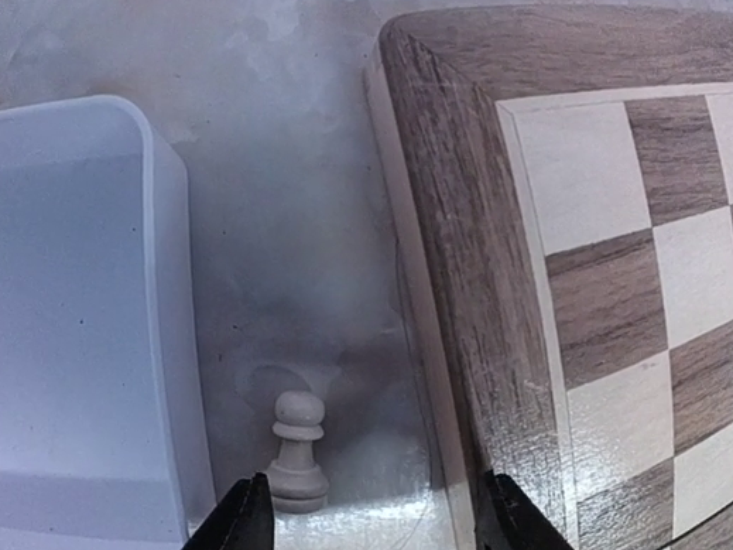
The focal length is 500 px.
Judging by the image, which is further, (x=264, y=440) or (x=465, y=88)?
(x=264, y=440)

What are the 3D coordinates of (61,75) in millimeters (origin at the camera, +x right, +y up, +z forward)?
(-78, 50, 104)

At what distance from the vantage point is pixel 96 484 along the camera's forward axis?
0.109 m

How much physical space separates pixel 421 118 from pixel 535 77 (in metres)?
0.028

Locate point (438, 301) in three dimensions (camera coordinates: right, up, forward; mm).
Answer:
(14, -5, 97)

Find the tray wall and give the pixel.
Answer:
[168, 340]

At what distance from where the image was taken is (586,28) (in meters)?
0.099

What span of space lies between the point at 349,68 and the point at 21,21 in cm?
9.3

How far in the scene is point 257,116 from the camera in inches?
4.44

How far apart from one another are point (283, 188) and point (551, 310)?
0.066m

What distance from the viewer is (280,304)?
11.6 cm

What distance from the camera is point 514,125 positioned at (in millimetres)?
97

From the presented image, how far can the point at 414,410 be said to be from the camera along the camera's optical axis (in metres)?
0.121

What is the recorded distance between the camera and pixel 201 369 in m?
0.113

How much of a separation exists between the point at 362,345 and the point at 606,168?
2.75 inches

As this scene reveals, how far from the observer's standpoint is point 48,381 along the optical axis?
0.106 meters

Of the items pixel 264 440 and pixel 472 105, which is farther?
pixel 264 440
